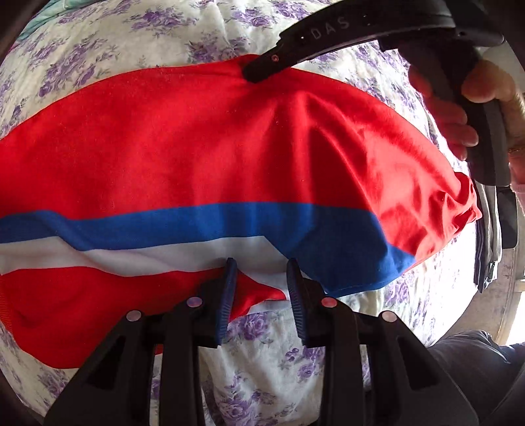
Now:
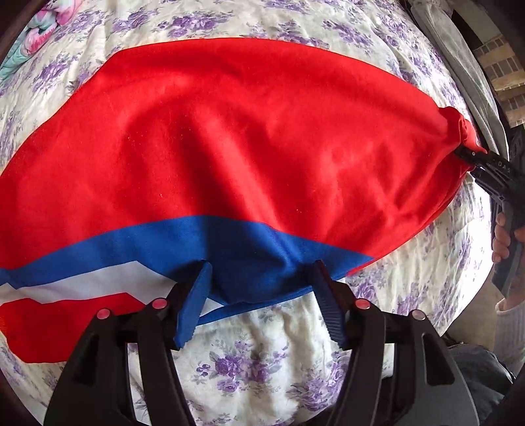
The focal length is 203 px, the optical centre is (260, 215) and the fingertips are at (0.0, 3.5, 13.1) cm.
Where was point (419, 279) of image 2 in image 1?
[430, 288]
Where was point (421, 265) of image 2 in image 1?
[432, 278]
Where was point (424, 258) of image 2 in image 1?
[434, 273]
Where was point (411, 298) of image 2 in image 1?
[425, 301]
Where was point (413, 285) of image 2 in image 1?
[427, 291]
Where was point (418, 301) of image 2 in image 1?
[428, 305]
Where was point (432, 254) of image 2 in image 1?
[438, 272]
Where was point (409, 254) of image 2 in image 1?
[427, 267]
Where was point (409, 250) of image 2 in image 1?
[427, 265]
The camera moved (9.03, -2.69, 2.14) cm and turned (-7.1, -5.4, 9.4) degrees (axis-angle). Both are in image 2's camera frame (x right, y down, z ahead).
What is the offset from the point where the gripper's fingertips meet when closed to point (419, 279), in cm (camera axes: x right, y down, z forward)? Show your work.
Match in image 1: (430, 288)
Lens distortion: too large to triangulate
Depth: about 13.8 cm
Right of the camera: about 14.7 cm
Down from the camera: about 6.0 cm
Offset = (right, down, depth) - fingertips = (14.7, 6.0, 13.8) - (0.0, 3.5, 13.1) = (14.7, 2.5, 0.7) cm
Between the fingers? no
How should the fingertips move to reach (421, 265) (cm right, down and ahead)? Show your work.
Match in image 1: (432, 278)
Lens distortion: too large to triangulate
Depth: about 14.0 cm
Right of the camera: about 15.0 cm
Down from the camera: about 4.7 cm
Offset = (right, down, depth) - fingertips = (15.0, 4.7, 14.0) - (0.0, 3.5, 13.1) = (15.0, 1.2, 0.9) cm
Between the fingers? no
